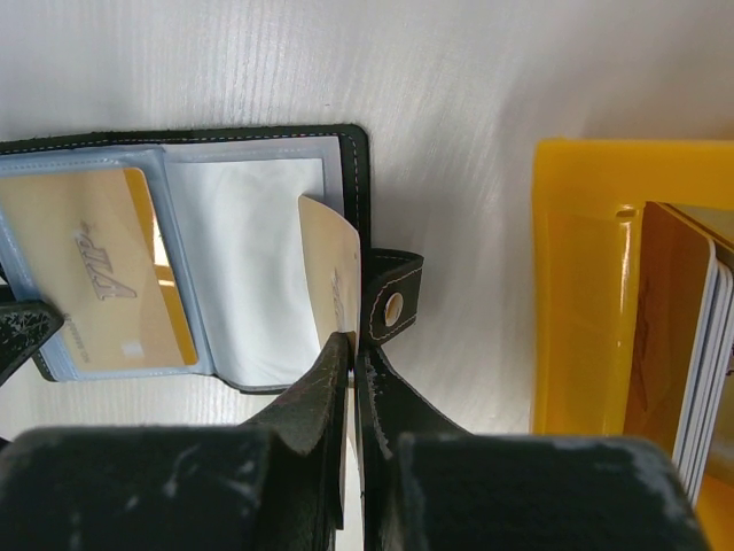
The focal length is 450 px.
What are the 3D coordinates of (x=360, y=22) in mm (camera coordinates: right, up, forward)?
(-2, 75, 129)

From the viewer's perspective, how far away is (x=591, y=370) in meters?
0.106

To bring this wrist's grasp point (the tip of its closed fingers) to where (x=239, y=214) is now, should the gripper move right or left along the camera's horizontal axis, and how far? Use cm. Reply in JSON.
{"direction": "left", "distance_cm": 4.2}

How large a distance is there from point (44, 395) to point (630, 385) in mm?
276

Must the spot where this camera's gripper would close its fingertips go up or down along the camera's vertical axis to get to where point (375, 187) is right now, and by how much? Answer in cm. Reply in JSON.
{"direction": "up", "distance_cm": 5.0}

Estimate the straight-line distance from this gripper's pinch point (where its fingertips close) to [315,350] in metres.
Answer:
0.032

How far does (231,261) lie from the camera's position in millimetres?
165

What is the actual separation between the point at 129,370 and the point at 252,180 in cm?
11.1

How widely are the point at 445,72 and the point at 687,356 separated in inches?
3.72

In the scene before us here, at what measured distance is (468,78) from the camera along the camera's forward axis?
5.03 inches

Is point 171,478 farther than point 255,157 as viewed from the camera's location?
No

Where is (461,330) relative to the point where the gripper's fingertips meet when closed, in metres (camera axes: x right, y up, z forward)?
(0.037, 0.002, 0.011)

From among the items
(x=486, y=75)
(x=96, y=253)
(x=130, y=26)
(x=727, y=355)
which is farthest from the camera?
(x=96, y=253)

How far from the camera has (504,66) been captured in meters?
0.124

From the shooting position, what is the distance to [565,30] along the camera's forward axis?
0.117m

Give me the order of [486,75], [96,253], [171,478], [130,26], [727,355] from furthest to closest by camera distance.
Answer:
1. [96,253]
2. [130,26]
3. [486,75]
4. [727,355]
5. [171,478]

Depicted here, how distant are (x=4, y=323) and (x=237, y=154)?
0.367 ft

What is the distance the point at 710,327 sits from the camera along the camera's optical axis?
0.084m

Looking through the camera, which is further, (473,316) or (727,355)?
(473,316)

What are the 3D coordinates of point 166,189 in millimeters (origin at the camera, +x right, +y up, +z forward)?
(-72, 32, 160)

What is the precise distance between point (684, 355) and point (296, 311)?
0.122m

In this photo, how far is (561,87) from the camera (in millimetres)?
123

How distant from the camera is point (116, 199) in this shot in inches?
6.47

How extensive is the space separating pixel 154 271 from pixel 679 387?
6.72 inches

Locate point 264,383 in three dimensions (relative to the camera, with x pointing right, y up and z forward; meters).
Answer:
(-0.042, -0.043, 0.186)

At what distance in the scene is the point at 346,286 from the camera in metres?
0.142

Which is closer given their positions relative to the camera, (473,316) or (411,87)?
(411,87)
